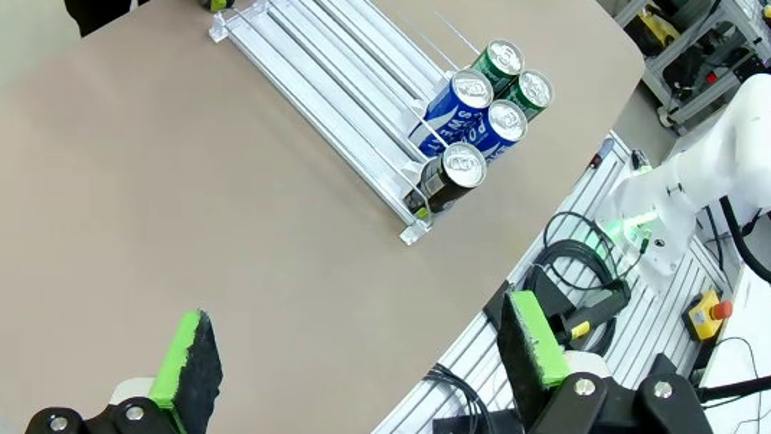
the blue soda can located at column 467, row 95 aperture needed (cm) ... 5.3
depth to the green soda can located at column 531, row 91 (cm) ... 58.0
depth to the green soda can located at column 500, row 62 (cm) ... 58.8
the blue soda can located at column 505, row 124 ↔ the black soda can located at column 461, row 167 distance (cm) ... 7.4
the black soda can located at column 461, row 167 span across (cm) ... 4.9
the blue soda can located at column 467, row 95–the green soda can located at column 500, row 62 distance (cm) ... 7.7
